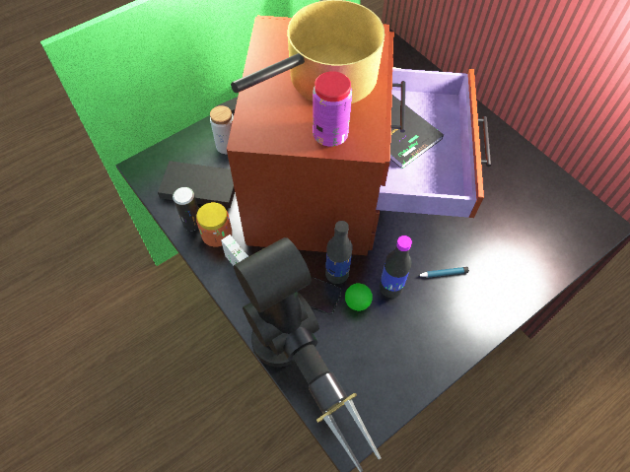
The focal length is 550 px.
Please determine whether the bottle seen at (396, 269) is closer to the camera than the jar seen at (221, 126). yes
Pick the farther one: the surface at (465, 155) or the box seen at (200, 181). the box seen at (200, 181)
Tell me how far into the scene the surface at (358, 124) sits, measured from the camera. 1.16 metres
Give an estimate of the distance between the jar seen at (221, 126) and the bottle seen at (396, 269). 0.63 metres
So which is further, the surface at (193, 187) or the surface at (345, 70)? the surface at (193, 187)
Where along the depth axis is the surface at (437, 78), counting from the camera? 1.42 metres
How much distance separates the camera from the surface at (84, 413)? 2.06 metres
